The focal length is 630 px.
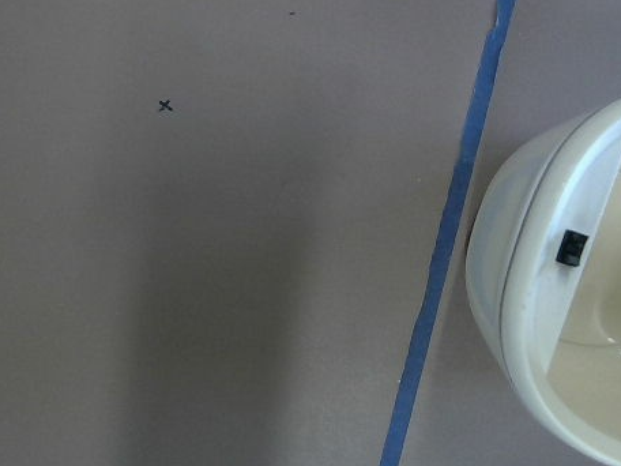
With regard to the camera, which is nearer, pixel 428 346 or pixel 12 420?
pixel 428 346

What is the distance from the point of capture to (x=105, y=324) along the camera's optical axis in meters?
0.365

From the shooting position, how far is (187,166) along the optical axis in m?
0.352

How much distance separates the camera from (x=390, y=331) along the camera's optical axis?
351 mm

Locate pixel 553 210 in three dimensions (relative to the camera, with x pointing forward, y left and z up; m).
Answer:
(0.203, -0.080, 0.007)

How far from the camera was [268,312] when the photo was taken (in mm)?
356

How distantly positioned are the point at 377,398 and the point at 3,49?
284 mm

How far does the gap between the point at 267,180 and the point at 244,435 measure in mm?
145

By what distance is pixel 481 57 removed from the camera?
33.3 cm

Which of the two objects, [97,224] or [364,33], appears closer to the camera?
[364,33]

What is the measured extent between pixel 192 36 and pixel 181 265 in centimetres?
12.6

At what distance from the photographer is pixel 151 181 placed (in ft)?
1.165

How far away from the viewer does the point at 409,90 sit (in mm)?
338

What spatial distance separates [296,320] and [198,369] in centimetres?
6.3

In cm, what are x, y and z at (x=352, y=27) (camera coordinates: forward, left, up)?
(33.7, -2.2, 11.1)

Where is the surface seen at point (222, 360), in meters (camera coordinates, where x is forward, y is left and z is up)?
(0.361, 0.049, -0.072)

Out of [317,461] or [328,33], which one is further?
[317,461]

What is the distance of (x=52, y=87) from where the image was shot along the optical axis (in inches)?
13.96

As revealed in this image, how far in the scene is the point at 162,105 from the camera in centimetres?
35.0

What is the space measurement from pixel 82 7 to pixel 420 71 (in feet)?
0.617

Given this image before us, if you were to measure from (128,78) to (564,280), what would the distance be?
0.254m
